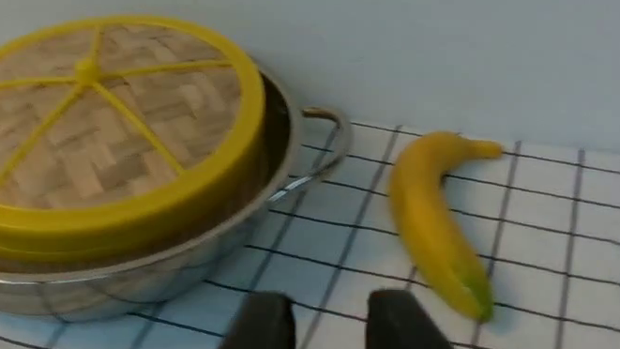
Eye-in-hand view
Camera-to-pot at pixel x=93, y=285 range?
roughly 47 centimeters
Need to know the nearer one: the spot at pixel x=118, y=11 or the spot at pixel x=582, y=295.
the spot at pixel x=582, y=295
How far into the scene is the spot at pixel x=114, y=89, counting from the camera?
roughly 55 centimeters
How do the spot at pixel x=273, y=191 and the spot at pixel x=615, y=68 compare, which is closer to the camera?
the spot at pixel x=273, y=191
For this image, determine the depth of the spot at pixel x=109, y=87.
roughly 55 centimeters
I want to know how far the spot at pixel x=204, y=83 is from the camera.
roughly 57 centimeters
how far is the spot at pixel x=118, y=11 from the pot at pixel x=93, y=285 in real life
roughly 31 centimeters
